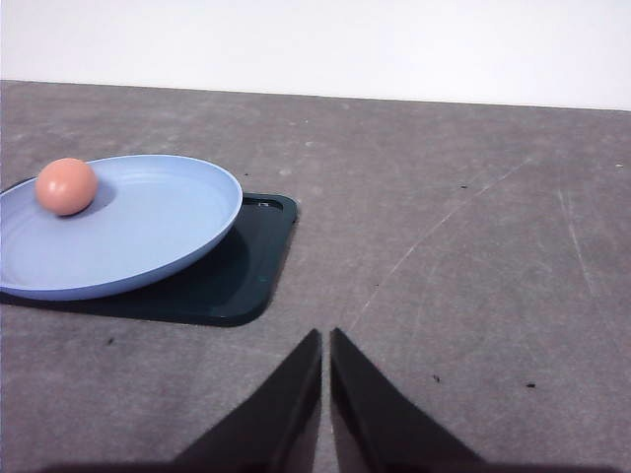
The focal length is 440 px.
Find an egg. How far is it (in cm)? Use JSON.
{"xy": [66, 184], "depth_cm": 35.9}
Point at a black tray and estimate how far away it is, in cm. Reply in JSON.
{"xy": [224, 291], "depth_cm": 30.8}
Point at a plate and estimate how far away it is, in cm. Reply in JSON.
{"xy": [161, 211], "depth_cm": 38.4}
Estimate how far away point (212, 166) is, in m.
0.403
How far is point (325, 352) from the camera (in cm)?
25.7
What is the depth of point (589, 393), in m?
0.251
